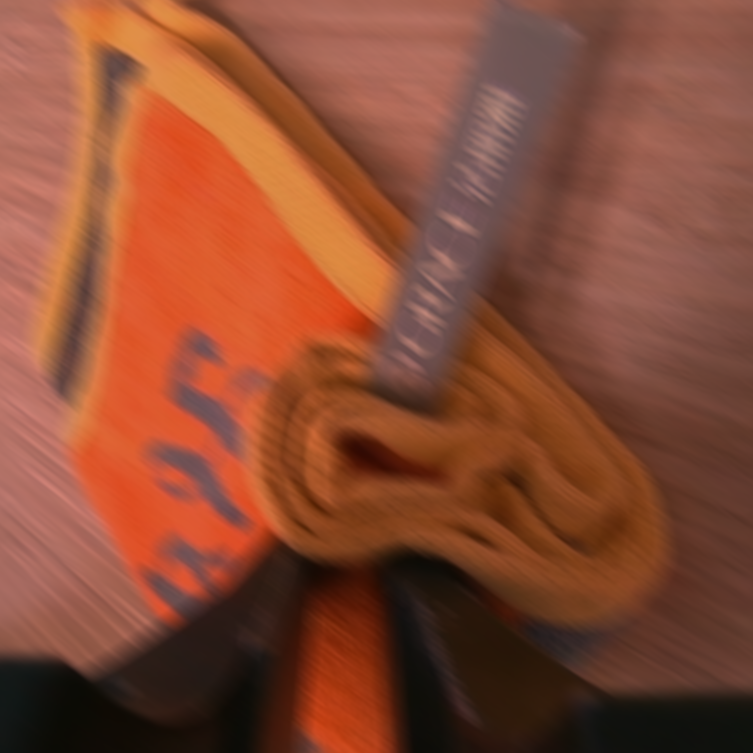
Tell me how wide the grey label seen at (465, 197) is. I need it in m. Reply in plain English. 0.011 m wide.
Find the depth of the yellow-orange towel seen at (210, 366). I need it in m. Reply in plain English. About 0.173 m.
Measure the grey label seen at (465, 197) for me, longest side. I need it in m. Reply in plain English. I'd put the grey label seen at (465, 197) at 0.055 m.
